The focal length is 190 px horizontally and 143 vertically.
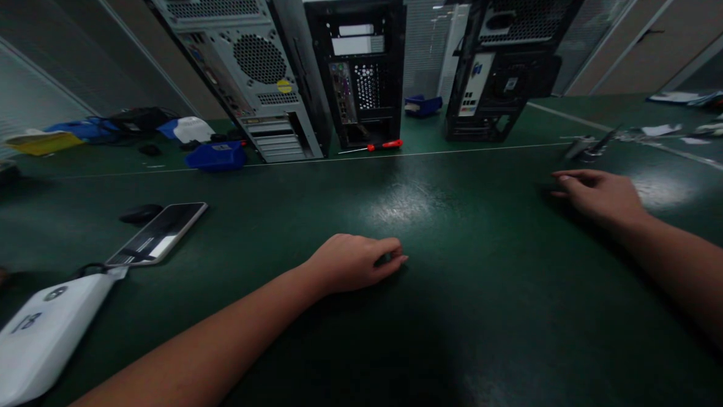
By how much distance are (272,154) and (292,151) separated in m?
0.06

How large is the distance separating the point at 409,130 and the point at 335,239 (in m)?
0.68

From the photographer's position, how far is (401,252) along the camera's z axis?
255mm

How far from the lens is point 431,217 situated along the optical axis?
0.33 metres

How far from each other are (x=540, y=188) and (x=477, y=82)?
36.8 centimetres

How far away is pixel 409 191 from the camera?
400 millimetres

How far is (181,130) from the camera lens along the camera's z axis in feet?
2.48

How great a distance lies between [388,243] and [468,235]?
0.15m

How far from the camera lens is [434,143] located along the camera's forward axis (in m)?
0.60

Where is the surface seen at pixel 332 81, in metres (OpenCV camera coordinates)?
(-0.065, -0.376, 0.456)

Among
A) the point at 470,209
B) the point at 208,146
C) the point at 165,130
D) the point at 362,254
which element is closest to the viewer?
the point at 362,254

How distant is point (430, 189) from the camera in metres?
0.40

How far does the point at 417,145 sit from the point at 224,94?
50.0 centimetres

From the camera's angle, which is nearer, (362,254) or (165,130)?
(362,254)

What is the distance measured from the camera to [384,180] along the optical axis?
1.469ft

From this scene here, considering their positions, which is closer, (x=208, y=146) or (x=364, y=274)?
(x=364, y=274)

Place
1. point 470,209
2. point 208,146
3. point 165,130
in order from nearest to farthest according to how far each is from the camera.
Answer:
point 470,209
point 208,146
point 165,130

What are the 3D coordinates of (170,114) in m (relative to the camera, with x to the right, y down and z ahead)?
(-0.911, -0.570, 0.998)

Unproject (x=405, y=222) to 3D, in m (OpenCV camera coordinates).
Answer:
(0.076, 0.044, 0.324)

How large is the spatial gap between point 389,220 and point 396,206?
50 mm

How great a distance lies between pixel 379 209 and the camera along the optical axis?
35.9 cm

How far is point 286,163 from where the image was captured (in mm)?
583
